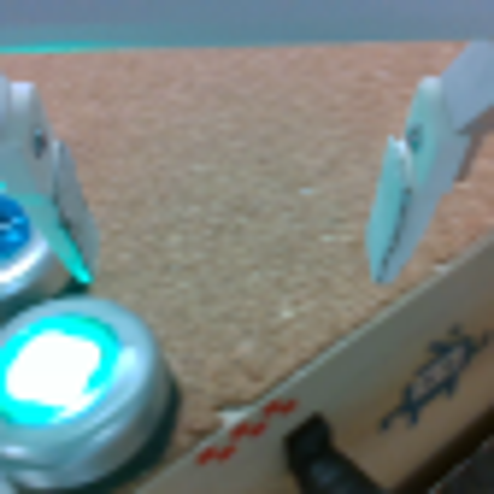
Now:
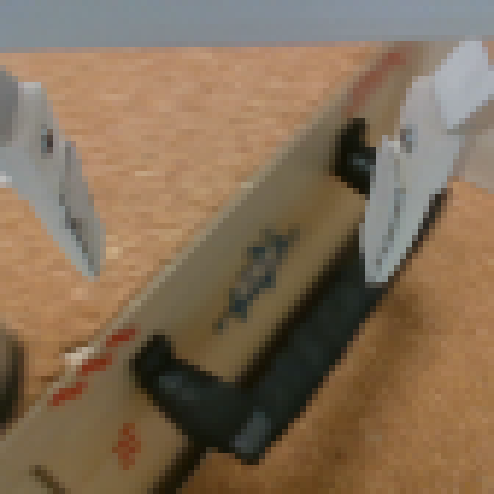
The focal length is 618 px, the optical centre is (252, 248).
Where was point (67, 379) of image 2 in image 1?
[218, 438]
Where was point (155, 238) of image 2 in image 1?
[333, 309]
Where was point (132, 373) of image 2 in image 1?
[284, 451]
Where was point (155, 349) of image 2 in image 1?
[313, 431]
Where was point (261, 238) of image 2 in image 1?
[448, 334]
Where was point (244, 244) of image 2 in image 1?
[427, 336]
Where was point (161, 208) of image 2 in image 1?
[344, 281]
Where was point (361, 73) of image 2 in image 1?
out of view
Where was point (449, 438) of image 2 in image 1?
out of view
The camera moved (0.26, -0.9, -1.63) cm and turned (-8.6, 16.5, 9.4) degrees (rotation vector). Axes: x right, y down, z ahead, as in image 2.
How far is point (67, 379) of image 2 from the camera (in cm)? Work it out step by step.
Match in image 1: (218, 438)
Lens distortion: small
With the camera's turn undone = (218, 438) rotated by (8.6, -16.5, -9.4) degrees = (62, 365)
Shift in y = 365 - 379 = -14 px
Pixels from centre = 365 - 248 = 117 px
Depth = (focal length · move down - pixels from centre · move ahead) / shift = (618 · (-0.9) - 117 · (-1.63)) / (-14) = (-556.2 - (-190.71)) / (-14) = -365.49 / (-14) = 26.1 cm
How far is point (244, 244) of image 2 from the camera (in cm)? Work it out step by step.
Match in image 1: (427, 336)
Lens distortion: small
With the camera's turn undone = (427, 336) rotated by (8.6, -16.5, -9.4) degrees = (248, 227)
Shift in y = 227 - 244 = -17 px
Pixels from centre = 227 - 248 = -21 px
Depth = (focal length · move down - pixels from centre · move ahead) / shift = (618 · (-0.9) - (-21) · (-1.63)) / (-17) = (-556.2 - 34.23) / (-17) = -590.43 / (-17) = 34.7 cm
